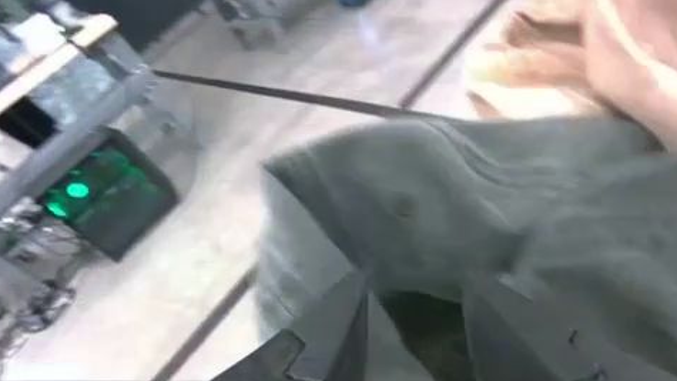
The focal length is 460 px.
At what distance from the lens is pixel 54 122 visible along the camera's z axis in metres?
2.421

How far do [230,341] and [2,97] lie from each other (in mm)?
1437

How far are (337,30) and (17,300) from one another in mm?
2416

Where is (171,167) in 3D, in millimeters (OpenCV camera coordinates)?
(-946, -126, 2726)

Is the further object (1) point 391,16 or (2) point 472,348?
(1) point 391,16

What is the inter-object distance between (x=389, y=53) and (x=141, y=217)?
1537 mm

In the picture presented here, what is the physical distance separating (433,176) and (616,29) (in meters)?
0.100

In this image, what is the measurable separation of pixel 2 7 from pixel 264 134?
4.459 feet

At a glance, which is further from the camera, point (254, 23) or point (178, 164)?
point (254, 23)

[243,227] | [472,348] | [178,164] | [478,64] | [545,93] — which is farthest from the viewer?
[178,164]

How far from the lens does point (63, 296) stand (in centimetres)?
241.5

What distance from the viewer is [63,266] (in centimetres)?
255.8

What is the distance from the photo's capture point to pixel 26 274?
2.400 m

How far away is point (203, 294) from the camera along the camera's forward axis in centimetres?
189.1

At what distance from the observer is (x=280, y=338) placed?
0.230 feet

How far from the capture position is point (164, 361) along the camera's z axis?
1742 mm

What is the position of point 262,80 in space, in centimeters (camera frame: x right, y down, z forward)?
(-47.7, -70.0, 304.6)

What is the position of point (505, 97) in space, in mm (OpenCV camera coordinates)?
(84, -46, 227)

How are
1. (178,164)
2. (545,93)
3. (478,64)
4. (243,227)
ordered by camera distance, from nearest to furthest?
(545,93) < (478,64) < (243,227) < (178,164)

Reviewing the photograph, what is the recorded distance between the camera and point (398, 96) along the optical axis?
2194 millimetres

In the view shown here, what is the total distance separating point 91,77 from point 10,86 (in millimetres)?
499

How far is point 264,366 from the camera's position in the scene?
0.062m

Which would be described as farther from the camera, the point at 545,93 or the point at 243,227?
the point at 243,227
